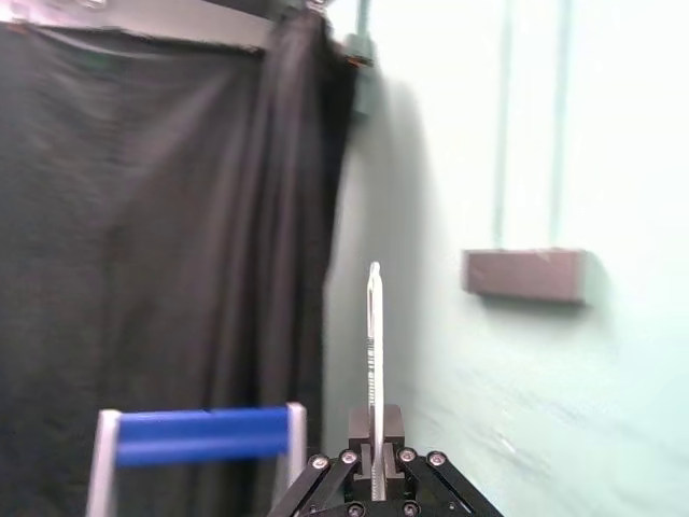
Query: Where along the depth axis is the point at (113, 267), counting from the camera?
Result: About 1.243 m
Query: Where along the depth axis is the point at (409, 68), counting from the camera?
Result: About 1.189 m
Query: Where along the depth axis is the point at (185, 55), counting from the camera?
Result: About 1.291 m
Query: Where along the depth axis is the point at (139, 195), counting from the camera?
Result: About 1.258 m
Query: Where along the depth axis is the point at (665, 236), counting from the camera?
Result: About 0.584 m
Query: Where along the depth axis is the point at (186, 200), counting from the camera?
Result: About 1.277 m
